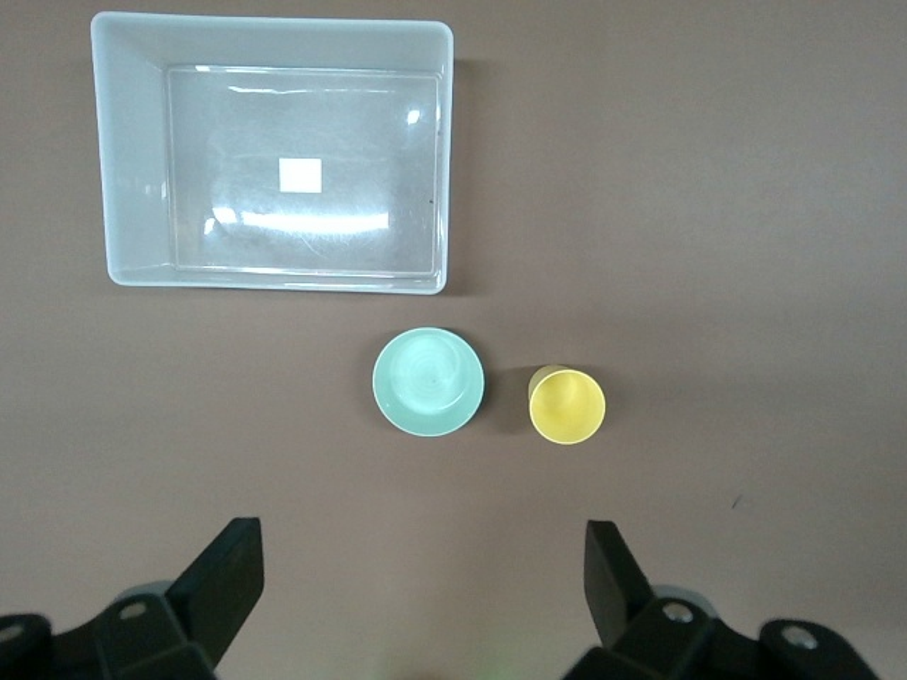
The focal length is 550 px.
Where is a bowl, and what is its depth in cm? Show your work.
Pixel: (428, 383)
Endpoints: (372, 382), (485, 382)
Size in the image = 485 - 372 = 113 px
Real size ≈ 12.6 cm
Distance from the camera = focal length × real size / size in the image = 550 × 12.6 / 113 = 61.3 cm
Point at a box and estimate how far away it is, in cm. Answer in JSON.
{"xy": [136, 156], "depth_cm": 54.1}
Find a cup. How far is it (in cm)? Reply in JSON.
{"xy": [567, 405], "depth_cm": 60.6}
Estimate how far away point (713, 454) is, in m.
0.644
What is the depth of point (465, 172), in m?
0.593
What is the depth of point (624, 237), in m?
0.605
